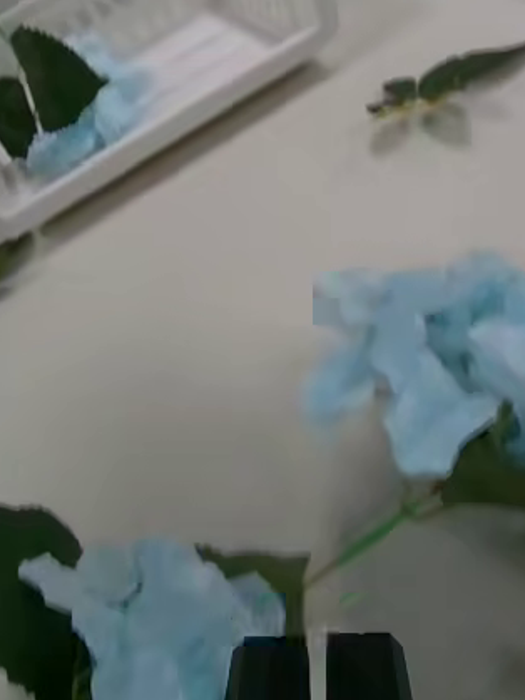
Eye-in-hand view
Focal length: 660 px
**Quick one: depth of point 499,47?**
Close to 50.0 centimeters.

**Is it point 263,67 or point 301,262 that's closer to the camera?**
I'd say point 301,262.

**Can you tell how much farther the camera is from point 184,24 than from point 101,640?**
It's 53.7 centimeters deeper.

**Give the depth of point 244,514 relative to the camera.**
Somewhere near 33.6 centimeters.

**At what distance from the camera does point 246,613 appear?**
I'd estimate 25.8 centimeters.

